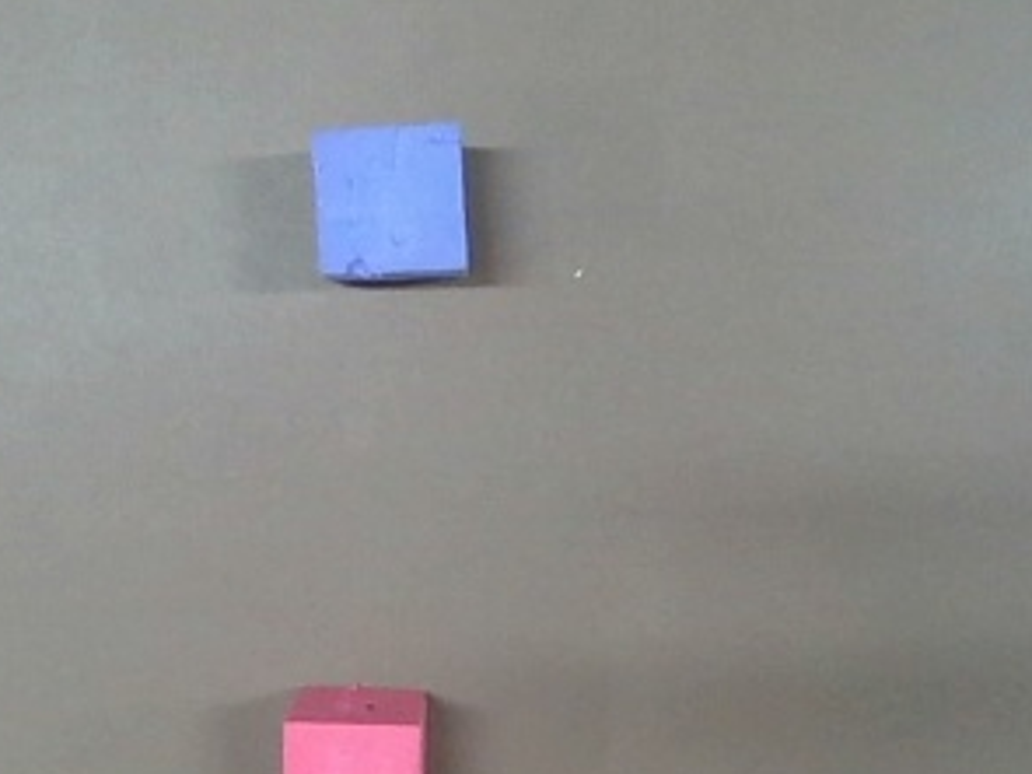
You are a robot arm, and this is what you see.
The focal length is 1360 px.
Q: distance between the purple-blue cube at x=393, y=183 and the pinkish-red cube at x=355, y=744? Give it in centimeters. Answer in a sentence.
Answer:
The real-world distance between the purple-blue cube at x=393, y=183 and the pinkish-red cube at x=355, y=744 is approximately 23.9 centimeters.
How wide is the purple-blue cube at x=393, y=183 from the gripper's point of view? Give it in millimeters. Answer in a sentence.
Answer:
The purple-blue cube at x=393, y=183 is approximately 59 millimeters in width.
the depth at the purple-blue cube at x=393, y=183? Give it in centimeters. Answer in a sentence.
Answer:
Measured from the camera, the purple-blue cube at x=393, y=183 is 55.6 centimeters away.
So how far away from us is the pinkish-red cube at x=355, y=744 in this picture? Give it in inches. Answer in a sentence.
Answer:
The estimated depth of the pinkish-red cube at x=355, y=744 from the camera is 23.4 inches.
